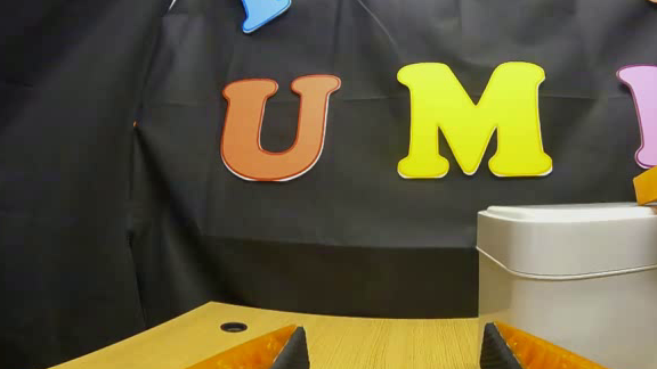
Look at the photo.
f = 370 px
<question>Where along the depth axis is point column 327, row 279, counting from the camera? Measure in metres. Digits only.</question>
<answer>0.810</answer>
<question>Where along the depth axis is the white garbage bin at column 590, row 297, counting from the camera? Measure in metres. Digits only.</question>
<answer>0.196</answer>
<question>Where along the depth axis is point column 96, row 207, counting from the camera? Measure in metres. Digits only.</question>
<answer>0.768</answer>
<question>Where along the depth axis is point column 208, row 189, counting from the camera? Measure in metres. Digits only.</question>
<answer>0.885</answer>
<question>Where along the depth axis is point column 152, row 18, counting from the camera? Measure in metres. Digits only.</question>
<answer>0.876</answer>
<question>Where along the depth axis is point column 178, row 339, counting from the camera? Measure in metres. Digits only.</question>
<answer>0.566</answer>
